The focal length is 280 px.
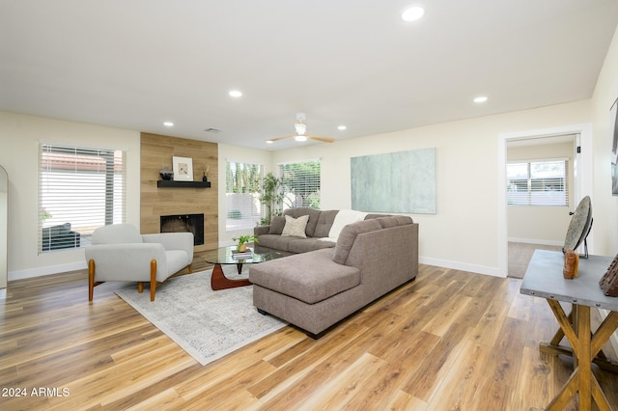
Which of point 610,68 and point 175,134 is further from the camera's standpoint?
point 175,134

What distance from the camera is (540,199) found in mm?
7031

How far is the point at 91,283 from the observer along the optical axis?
3.20 m

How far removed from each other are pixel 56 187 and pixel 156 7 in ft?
13.5

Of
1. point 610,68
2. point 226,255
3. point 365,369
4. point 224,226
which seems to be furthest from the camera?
point 224,226

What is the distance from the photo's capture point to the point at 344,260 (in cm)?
286

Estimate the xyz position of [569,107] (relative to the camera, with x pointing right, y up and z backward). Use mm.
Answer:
(3407, 1283, -3607)

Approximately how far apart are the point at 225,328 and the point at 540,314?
10.3 ft

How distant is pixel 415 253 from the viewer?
3879mm

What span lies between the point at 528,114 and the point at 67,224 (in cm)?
727

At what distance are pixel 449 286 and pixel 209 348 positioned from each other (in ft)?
10.2

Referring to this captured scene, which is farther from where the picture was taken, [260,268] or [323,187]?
[323,187]

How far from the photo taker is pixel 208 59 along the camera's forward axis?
2502 millimetres

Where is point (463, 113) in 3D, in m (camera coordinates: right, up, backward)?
(2.32, 1.38, -4.13)

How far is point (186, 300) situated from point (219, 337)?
1.04 m

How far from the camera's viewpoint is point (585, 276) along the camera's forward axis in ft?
5.20

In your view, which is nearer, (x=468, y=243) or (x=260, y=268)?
(x=260, y=268)

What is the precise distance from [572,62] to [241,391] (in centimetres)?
388

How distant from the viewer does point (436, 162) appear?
4766 millimetres

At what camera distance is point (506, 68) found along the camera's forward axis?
268cm

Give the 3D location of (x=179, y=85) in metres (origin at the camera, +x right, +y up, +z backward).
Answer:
(-1.45, 1.34, -3.08)

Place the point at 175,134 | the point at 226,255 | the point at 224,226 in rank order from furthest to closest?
the point at 224,226, the point at 175,134, the point at 226,255

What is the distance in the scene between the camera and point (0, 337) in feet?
7.74
